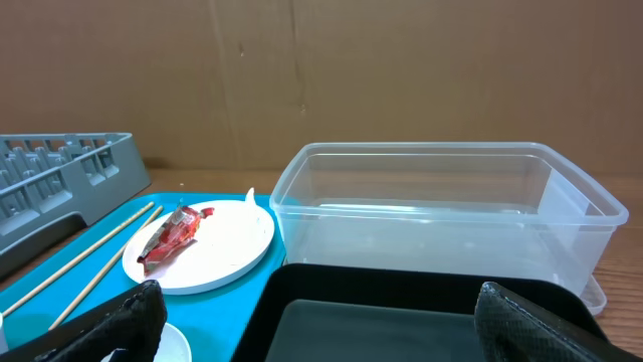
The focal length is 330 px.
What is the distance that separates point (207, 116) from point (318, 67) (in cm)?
24.6

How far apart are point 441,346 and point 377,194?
0.24 m

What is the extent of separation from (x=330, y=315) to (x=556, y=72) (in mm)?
490

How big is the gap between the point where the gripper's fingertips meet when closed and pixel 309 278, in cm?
23.9

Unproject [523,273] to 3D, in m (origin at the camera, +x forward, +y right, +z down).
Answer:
(0.288, 0.183, 0.083)

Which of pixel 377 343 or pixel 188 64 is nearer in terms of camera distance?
pixel 377 343

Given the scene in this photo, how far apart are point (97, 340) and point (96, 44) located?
2.440ft

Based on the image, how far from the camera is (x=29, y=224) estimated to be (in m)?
0.42

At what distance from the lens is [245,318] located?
323 mm

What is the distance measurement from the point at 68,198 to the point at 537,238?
1.927ft

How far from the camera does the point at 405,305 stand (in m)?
0.32

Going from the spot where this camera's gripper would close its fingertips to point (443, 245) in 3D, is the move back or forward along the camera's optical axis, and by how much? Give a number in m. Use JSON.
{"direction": "forward", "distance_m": 0.198}

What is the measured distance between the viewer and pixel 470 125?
553 mm

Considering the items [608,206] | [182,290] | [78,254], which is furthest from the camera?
[78,254]

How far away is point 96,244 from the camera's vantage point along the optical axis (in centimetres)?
44.5

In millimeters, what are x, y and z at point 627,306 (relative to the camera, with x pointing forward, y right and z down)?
(305, 290, 119)

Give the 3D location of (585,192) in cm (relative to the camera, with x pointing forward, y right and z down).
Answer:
(32.0, 26.4, 1.2)

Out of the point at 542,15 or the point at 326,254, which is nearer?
the point at 326,254

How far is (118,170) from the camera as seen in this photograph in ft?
1.85

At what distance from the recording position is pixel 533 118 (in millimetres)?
527

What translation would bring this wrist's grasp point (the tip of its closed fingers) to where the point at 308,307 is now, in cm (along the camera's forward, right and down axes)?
(23.5, -1.0, 9.4)

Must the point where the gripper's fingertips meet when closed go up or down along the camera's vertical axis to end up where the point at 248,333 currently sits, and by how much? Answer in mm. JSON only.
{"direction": "down", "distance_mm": 90}

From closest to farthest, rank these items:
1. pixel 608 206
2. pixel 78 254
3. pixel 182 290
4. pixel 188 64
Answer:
1. pixel 608 206
2. pixel 182 290
3. pixel 78 254
4. pixel 188 64

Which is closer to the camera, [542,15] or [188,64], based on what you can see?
[542,15]

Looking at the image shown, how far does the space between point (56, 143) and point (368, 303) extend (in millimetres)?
725

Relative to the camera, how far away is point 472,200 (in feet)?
1.51

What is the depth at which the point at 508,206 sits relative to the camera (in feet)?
1.46
